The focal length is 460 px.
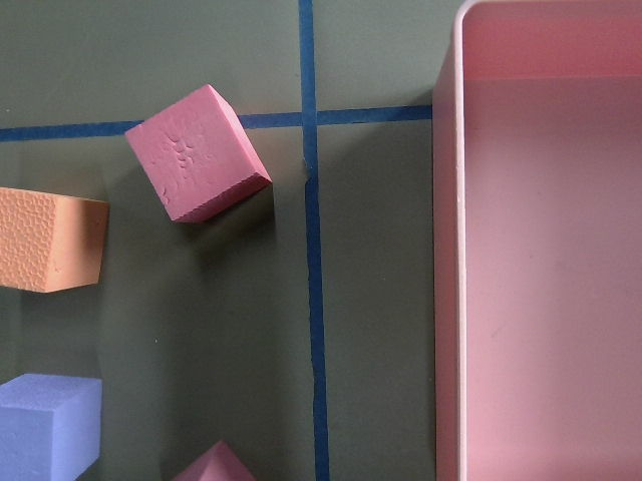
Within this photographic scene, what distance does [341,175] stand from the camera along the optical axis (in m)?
0.333

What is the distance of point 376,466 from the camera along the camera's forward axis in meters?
0.337

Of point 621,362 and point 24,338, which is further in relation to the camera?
point 24,338

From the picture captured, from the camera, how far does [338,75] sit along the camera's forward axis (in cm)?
33.2

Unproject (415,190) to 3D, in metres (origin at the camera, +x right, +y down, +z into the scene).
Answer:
(0.067, -0.034, 0.331)

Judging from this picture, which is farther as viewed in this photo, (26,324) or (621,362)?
(26,324)

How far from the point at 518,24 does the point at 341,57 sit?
4.88 inches

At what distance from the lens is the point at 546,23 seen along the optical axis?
0.812 ft

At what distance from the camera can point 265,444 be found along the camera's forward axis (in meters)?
0.341

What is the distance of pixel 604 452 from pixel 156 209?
363mm

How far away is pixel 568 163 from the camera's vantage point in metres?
0.322

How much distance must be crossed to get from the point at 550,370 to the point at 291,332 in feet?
0.606

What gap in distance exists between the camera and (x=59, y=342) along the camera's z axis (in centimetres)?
34.6

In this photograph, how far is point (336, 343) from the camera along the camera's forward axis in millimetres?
336

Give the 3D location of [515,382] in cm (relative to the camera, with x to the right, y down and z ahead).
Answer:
(13.6, 10.1, 32.7)

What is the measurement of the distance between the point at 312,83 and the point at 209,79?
7.5 cm

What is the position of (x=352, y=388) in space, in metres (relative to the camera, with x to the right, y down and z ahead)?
(0.022, 0.108, 0.336)

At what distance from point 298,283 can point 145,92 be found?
0.178 m

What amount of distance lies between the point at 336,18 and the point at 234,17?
7.4 centimetres

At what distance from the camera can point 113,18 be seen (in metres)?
0.338
